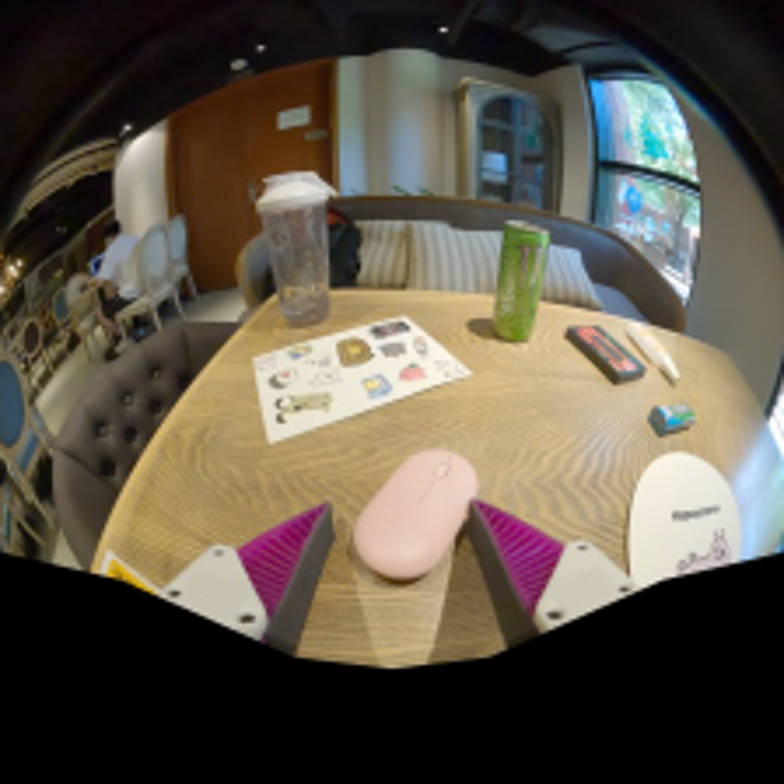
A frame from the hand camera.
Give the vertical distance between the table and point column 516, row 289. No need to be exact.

7 cm

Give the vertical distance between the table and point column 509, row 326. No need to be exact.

2 cm

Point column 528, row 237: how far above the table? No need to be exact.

14 cm

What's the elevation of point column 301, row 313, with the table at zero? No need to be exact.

2 cm

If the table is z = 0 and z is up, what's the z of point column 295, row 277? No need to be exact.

8 cm

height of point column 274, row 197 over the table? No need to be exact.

19 cm

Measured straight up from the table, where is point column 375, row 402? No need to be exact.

0 cm

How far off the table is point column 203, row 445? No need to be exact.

0 cm

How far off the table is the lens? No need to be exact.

20 cm

